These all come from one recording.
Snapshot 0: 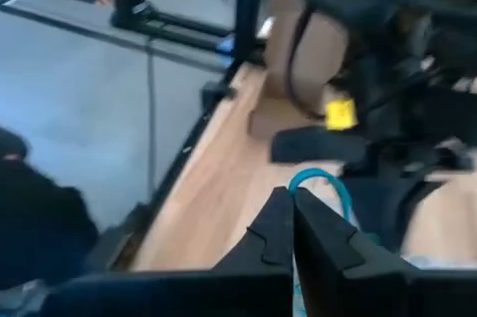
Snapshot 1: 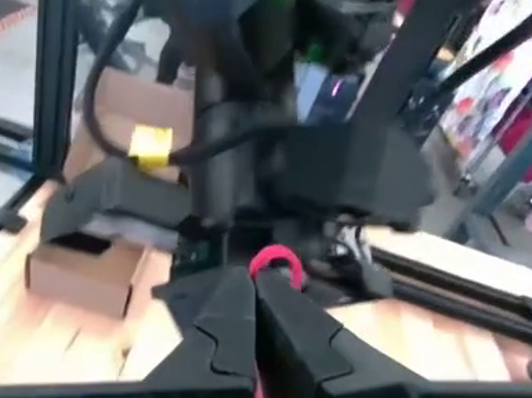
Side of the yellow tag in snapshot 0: right.
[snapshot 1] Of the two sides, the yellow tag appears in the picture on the left.
